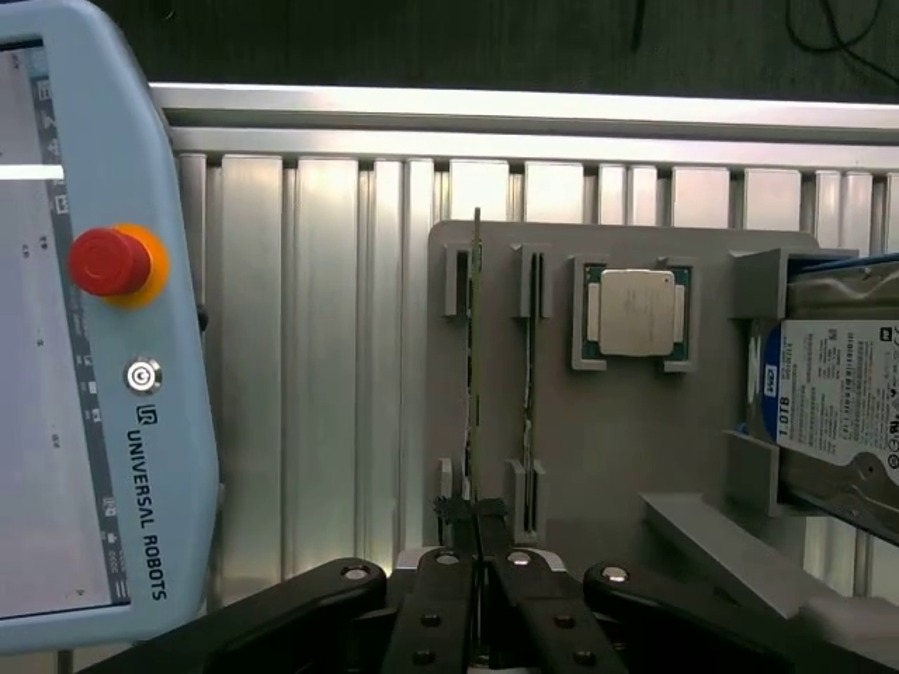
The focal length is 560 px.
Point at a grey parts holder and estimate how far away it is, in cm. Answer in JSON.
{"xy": [628, 428], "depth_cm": 29.1}
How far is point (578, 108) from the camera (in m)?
0.293
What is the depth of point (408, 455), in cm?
29.7
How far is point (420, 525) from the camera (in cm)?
29.7
